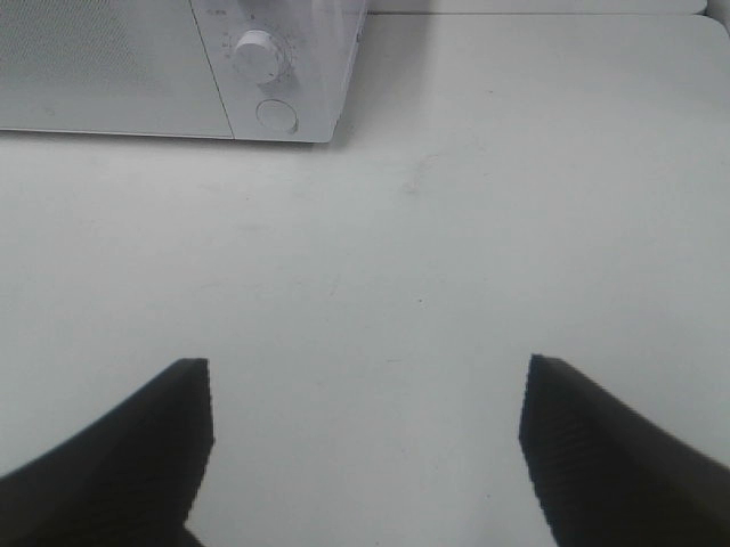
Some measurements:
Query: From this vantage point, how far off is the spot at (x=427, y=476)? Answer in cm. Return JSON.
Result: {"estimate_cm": 34.4}
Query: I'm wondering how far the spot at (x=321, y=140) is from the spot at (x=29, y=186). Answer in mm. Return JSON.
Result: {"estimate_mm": 274}
